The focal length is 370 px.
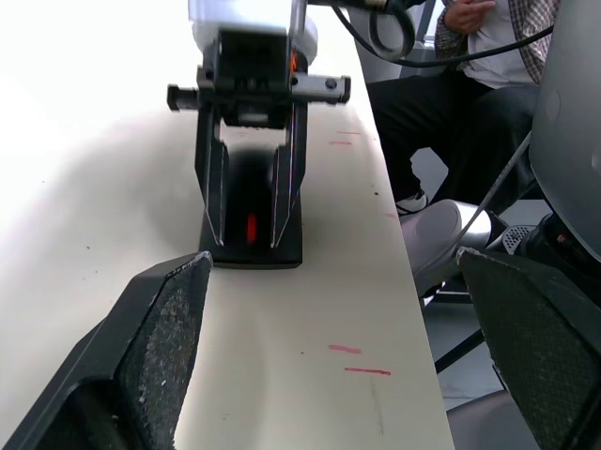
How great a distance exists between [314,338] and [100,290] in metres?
0.116

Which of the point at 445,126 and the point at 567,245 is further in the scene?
the point at 445,126

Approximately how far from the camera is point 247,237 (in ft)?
0.687

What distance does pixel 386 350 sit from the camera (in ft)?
0.602

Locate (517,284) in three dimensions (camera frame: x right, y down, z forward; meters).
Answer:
(0.046, 0.013, 0.078)

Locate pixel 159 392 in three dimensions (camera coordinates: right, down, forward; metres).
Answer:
(-0.026, 0.030, 0.066)

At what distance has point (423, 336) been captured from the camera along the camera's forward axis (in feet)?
0.629

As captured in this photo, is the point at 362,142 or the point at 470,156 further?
the point at 470,156

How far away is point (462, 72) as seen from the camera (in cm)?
101.0

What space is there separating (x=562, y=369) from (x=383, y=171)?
9.70 inches

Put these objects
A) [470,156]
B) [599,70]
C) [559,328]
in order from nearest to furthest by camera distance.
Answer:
[559,328] < [599,70] < [470,156]

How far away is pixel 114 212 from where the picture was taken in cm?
23.7

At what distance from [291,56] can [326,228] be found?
109mm

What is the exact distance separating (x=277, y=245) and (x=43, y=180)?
181mm

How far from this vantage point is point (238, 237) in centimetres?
20.9

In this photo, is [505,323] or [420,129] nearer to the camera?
[505,323]

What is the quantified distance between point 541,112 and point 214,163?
0.230 metres

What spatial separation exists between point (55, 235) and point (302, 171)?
156mm

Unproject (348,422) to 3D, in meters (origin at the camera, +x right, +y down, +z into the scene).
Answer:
(0.020, 0.085, 0.157)

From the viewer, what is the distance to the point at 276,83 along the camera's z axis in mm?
169

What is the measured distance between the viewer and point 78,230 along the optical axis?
22.5 cm

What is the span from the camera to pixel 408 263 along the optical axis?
0.229 m

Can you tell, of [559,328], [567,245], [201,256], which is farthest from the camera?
[567,245]
